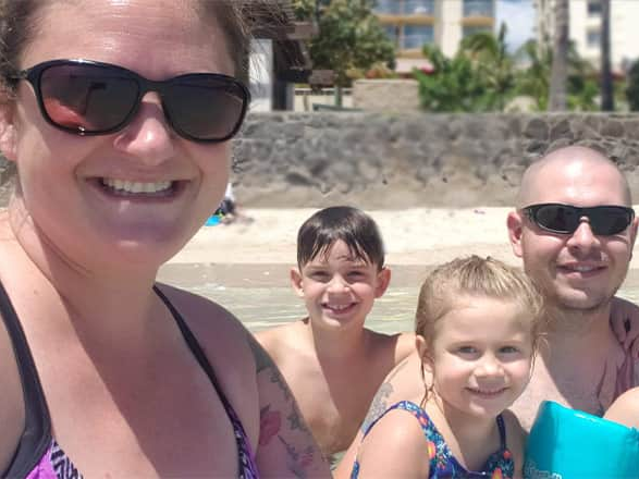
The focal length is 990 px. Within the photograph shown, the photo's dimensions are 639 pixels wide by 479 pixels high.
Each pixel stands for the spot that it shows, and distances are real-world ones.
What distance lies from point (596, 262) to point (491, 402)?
28.3 inches

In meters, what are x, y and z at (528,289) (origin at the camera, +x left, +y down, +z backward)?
(-0.52, 0.12, -2.46)

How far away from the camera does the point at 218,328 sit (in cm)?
203

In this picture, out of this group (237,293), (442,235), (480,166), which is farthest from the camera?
(480,166)

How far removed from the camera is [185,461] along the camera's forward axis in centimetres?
174

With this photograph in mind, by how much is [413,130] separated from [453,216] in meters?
1.68

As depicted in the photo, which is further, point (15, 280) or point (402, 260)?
point (402, 260)

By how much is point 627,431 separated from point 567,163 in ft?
3.09

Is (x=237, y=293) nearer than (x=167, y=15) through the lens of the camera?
No

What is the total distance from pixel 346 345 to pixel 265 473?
1771 mm

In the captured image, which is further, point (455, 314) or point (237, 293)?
point (237, 293)

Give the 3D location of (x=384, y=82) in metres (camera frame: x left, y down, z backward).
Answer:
(-0.79, -1.90, -11.91)

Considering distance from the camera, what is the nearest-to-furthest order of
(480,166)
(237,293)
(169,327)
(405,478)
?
(169,327), (405,478), (237,293), (480,166)

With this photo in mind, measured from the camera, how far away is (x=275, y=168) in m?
11.8

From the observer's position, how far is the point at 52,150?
1.54 metres

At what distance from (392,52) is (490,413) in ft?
66.8

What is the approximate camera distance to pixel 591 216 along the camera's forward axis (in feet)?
9.50

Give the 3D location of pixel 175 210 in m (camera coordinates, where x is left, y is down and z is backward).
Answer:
(0.23, -0.05, -1.61)

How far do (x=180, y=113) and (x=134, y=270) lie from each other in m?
0.28

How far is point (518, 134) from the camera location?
12102mm

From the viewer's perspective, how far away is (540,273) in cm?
296

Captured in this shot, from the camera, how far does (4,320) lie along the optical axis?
5.05ft

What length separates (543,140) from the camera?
39.5ft
